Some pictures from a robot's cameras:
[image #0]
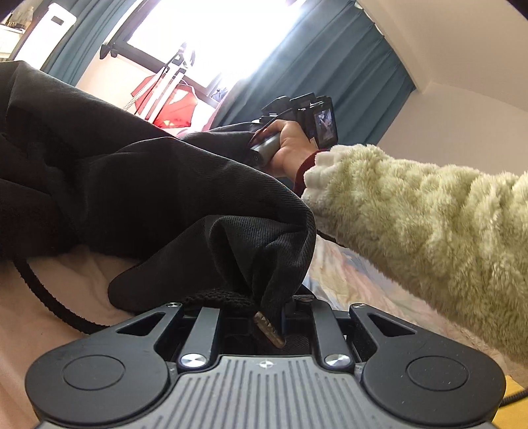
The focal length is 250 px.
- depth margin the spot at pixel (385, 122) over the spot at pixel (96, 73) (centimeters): 98
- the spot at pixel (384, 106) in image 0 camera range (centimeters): 199
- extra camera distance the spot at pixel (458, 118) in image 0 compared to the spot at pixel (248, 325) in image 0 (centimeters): 142
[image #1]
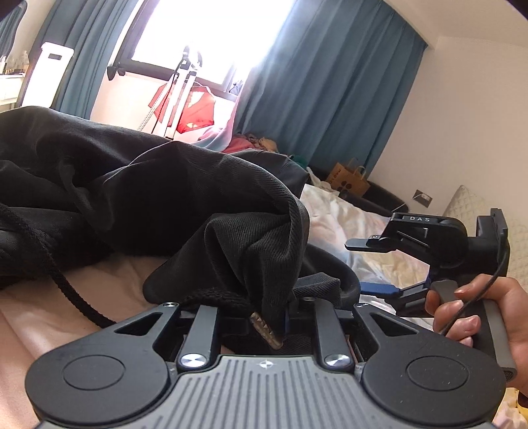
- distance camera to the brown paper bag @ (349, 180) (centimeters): 186
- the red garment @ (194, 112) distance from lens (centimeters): 126
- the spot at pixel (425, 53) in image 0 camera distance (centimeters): 154
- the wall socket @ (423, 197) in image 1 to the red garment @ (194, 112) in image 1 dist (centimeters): 172
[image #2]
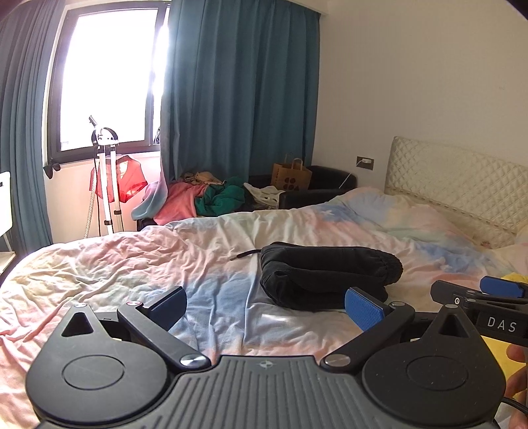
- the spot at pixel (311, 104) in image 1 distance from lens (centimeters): 170
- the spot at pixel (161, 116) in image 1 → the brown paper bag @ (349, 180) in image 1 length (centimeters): 143
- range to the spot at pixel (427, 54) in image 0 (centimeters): 152
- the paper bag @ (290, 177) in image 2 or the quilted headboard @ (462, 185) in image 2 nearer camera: quilted headboard
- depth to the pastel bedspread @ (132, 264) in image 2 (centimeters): 67
